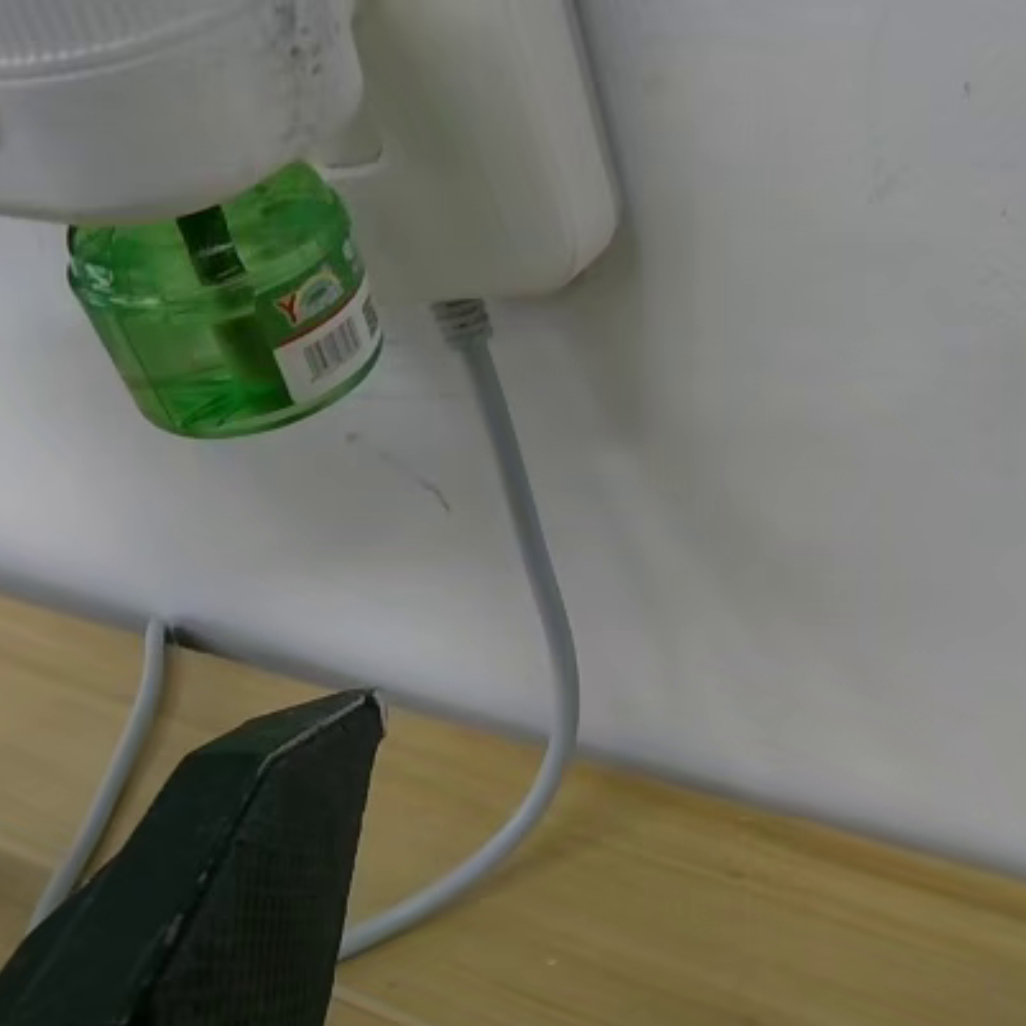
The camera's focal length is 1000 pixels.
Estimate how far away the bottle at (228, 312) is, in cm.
15.0
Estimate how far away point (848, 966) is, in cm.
28.1
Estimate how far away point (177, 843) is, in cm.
6.8
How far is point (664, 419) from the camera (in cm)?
25.5
